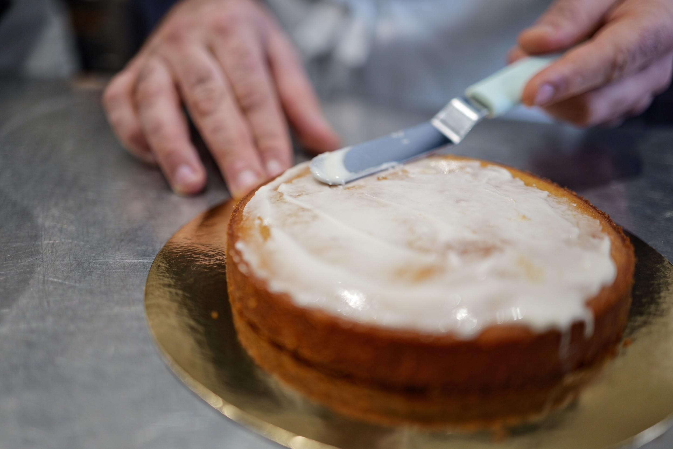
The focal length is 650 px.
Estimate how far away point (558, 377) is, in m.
0.314
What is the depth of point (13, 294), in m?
0.368
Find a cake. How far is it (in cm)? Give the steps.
Pixel: (428, 290)
Edge pixels: (227, 277), (627, 303)
Size in pixels = √((627 - 227)² + (303 - 277)²) = 401 px
Physical size ≈ 19.5 cm
Depth = focal length · physical size / size in pixels = 650 · 19.5 / 401 = 31.6 cm
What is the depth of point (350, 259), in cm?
31.8
